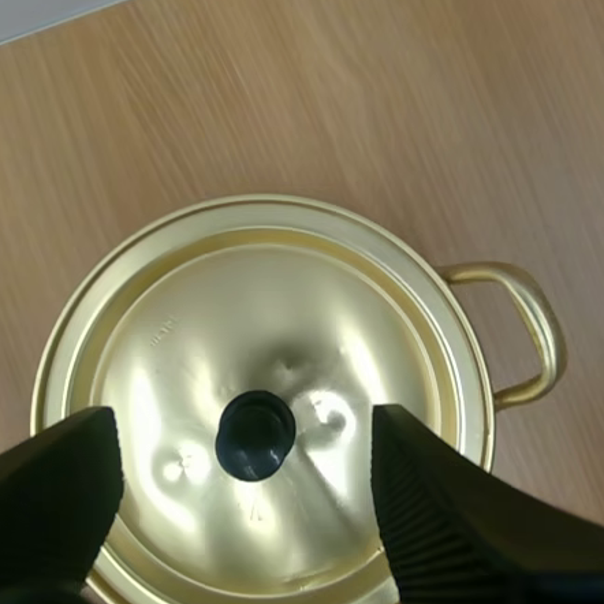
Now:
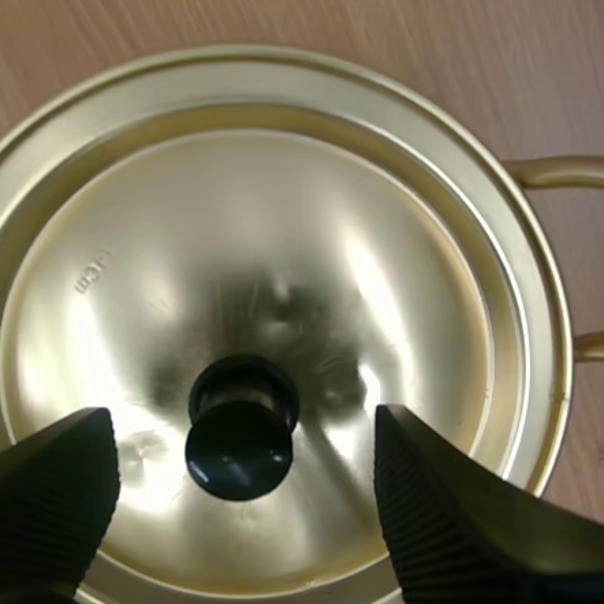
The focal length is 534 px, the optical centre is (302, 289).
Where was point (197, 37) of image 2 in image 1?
[239, 186]
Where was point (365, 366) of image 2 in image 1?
[344, 404]
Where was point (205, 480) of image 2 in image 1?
[229, 466]
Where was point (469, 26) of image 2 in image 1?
[430, 179]
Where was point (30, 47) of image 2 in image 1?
[125, 192]
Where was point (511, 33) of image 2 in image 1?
[461, 183]
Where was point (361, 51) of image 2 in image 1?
[353, 195]
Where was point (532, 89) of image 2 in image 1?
[479, 221]
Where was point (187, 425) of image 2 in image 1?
[218, 447]
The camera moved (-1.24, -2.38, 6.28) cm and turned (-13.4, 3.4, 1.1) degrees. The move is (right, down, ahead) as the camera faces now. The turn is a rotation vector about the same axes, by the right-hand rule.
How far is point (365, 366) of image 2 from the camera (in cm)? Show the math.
Match in image 1: (344, 404)
Lens distortion: small
Without the rotation = (344, 404) rotated by (13.4, -3.4, -1.1) degrees = (312, 277)
Disparity in y = 277 - 366 = -89 px
Pixels from centre = 277 - 289 = -12 px
Depth = (focal length × move down - pixels from centre × move ahead) / disparity = (534 × (-2.38) - (-12) × 6.28) / (-89) = (-1270.92 - (-75.36)) / (-89) = -1195.56 / (-89) = 13.4 cm
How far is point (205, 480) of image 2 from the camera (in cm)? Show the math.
Match in image 1: (229, 466)
Lens distortion: small
Without the rotation = (229, 466) rotated by (13.4, -3.4, -1.1) degrees = (203, 338)
Disparity in y = 338 - 480 = -142 px
Pixels from centre = 338 - 289 = 49 px
Depth = (focal length × move down - pixels from centre × move ahead) / disparity = (534 × (-2.38) - 49 × 6.28) / (-142) = (-1270.92 - 307.72) / (-142) = -1578.64 / (-142) = 11.1 cm
